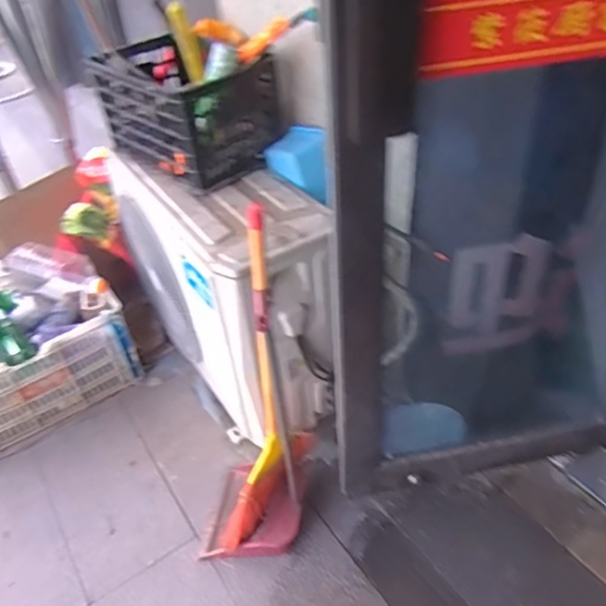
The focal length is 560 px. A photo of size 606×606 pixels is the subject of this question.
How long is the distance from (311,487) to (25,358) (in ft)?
3.055

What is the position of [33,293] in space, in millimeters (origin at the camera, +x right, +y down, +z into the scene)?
(-885, -32, 1850)

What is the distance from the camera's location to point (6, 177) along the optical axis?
6.554 ft

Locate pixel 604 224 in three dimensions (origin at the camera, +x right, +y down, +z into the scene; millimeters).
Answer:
(961, -250, 1793)

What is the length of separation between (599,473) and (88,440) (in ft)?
5.043

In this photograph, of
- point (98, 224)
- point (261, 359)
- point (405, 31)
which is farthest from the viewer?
point (98, 224)

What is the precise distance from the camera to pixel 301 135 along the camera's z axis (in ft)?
5.002

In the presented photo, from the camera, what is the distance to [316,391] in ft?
5.293

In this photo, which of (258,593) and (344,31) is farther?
(258,593)

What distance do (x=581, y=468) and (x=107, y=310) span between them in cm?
151.4

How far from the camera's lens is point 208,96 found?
1.421 metres

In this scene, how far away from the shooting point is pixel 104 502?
5.305ft

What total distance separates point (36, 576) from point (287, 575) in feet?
2.167

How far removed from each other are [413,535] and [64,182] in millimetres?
1593

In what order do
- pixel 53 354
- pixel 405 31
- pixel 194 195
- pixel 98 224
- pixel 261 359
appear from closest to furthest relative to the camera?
pixel 405 31, pixel 261 359, pixel 194 195, pixel 53 354, pixel 98 224

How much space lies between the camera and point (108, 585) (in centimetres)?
143.8

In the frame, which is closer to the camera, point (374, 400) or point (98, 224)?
point (374, 400)

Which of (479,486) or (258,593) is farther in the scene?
(479,486)

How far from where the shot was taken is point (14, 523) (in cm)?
158.1

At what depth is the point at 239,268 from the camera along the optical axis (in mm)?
1253

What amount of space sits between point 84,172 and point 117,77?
1.351ft

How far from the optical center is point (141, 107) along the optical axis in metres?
1.629

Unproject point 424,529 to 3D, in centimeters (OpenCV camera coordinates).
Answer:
(32.5, 60.5, 150.2)
